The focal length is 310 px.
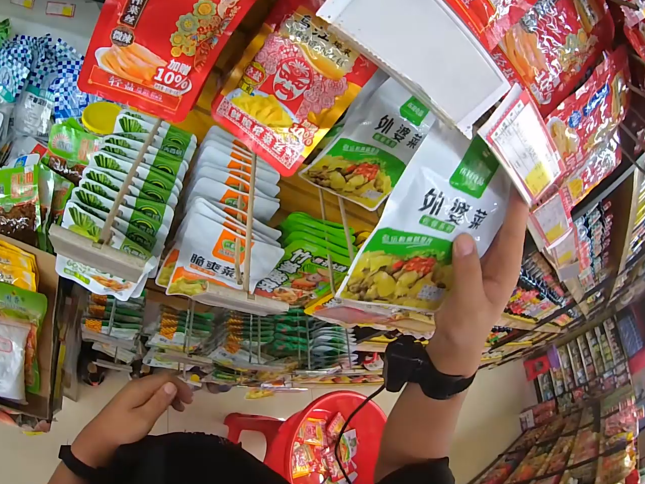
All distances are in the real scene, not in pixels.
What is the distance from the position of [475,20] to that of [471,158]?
0.314 feet

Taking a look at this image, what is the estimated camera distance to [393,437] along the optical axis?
327 millimetres

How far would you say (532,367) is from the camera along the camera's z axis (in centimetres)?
587.7

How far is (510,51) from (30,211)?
2.195ft

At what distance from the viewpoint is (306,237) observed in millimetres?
395

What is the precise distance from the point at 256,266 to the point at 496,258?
25.8 cm

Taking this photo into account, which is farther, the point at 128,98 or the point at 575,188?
the point at 575,188

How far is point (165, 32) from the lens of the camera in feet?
0.576

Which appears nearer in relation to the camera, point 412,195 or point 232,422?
point 412,195

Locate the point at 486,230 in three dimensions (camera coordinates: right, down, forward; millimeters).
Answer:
(134, -7, 228)

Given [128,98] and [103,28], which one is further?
[128,98]

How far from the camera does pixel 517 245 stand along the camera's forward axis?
0.208 metres

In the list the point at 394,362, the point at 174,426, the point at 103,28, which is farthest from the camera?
the point at 174,426

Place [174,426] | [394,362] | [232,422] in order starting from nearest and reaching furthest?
1. [394,362]
2. [174,426]
3. [232,422]

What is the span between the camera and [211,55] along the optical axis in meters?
0.208

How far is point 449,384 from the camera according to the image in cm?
27.5

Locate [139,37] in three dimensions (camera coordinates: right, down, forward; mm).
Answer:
(-140, -160, 170)

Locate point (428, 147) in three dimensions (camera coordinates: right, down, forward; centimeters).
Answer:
(6.5, -5.6, 17.4)

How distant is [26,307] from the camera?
1.031 ft

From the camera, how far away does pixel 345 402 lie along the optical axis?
1.152m

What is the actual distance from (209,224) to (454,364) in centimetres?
29.1

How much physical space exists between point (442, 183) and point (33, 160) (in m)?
0.683

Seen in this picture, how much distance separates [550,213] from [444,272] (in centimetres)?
11.3
